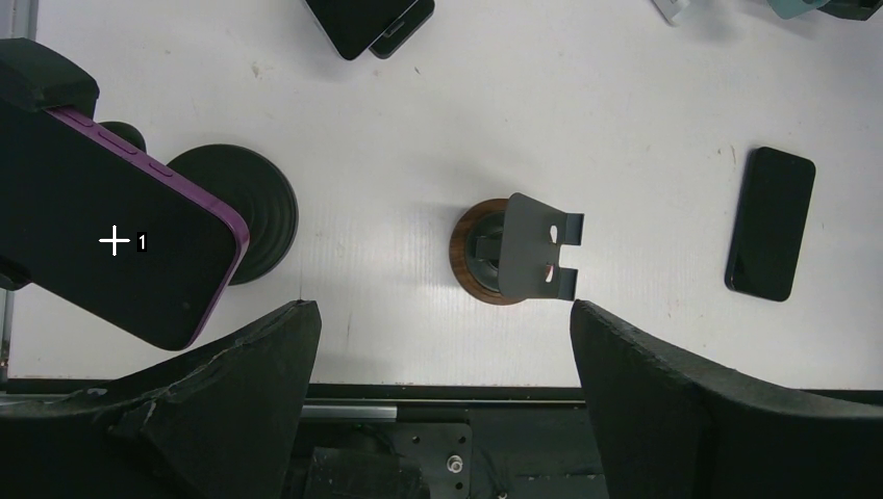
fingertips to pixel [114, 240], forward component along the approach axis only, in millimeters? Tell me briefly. That'd be 18 millimetres.
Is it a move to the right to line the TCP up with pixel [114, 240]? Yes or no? No.
